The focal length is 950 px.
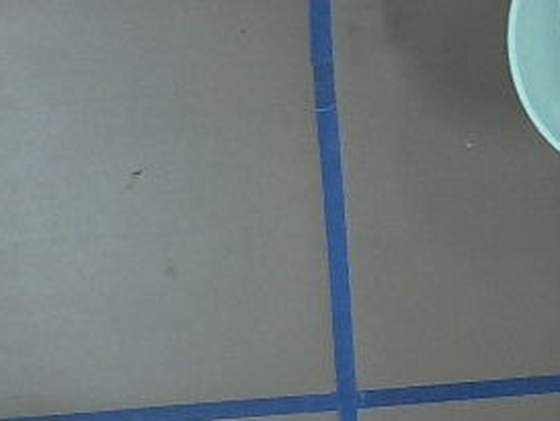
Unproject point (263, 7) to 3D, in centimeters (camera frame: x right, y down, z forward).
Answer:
(-0.8, -9.5, 44.5)

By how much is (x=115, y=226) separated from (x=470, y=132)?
0.18 metres

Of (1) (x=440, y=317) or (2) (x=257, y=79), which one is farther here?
(1) (x=440, y=317)

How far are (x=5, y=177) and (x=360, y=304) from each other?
0.602ft

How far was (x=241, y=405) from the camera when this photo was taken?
50.9 cm

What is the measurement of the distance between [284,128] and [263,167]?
0.02 m

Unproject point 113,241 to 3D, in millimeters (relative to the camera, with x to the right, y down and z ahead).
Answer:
(-81, 15, 486)

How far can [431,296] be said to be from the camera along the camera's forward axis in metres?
0.48

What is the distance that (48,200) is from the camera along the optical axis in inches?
18.95

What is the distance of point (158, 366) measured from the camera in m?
0.51

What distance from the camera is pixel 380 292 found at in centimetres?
48.4

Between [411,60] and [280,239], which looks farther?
[280,239]

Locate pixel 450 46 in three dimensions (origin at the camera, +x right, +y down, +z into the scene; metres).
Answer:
(0.081, -0.078, 0.444)

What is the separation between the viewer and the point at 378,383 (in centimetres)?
50.0

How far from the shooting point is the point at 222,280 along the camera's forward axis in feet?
1.60

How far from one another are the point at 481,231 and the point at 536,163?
0.04m

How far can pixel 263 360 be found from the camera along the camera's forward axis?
0.50 metres

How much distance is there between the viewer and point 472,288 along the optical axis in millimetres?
480

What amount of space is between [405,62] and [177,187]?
0.13 m

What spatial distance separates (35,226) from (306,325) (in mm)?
141

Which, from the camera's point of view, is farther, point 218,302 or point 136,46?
point 218,302
